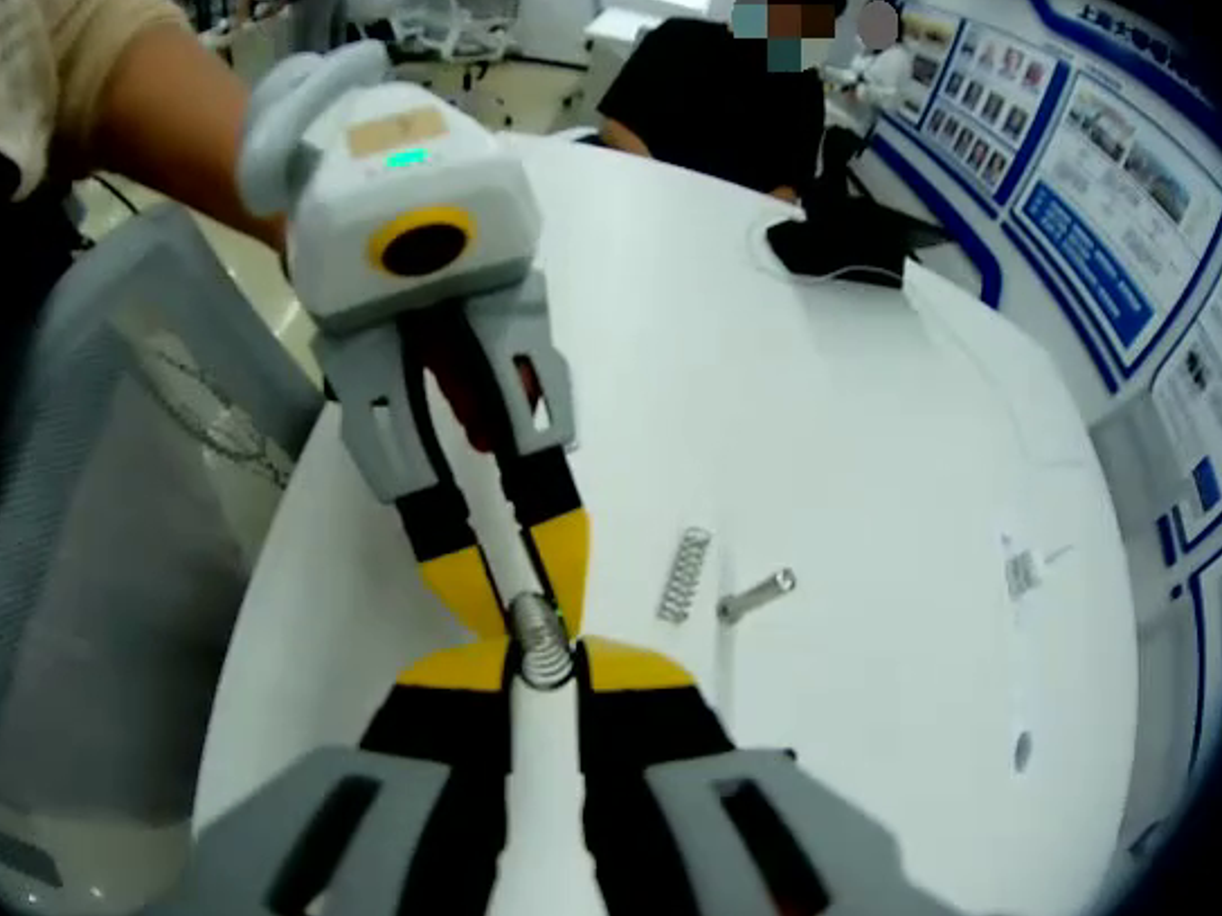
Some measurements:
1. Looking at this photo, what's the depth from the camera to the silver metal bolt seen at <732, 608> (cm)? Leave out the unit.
22.3
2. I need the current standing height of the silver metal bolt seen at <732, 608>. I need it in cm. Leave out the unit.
5.8
